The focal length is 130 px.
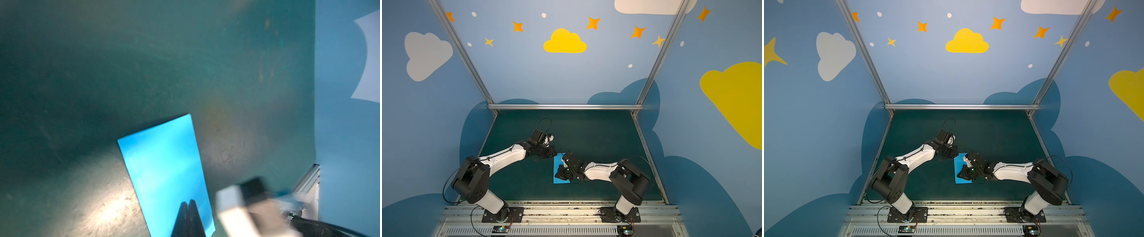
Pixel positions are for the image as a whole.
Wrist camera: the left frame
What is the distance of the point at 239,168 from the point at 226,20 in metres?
0.245

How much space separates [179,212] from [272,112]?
31.9cm

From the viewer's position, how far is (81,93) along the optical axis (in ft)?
0.402

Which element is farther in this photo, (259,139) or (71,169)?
(259,139)

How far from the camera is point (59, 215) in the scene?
120mm

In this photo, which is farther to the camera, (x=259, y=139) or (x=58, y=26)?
(x=259, y=139)

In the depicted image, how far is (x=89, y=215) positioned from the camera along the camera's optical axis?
13.2cm

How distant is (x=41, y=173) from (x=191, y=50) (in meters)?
0.198

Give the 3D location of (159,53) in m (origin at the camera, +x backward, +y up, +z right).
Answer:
(-0.159, 0.079, -0.033)

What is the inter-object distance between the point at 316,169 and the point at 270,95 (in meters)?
0.442

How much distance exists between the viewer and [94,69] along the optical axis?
0.126 meters

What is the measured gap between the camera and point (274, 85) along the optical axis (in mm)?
309

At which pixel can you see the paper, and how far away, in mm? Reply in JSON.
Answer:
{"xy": [164, 164], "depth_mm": 171}

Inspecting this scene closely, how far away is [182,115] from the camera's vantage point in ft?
0.595

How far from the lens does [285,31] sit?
0.320 metres

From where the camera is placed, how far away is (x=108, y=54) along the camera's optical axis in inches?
5.18

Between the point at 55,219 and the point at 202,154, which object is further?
the point at 202,154

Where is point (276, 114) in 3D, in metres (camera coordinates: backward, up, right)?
(-0.324, 0.022, 0.218)
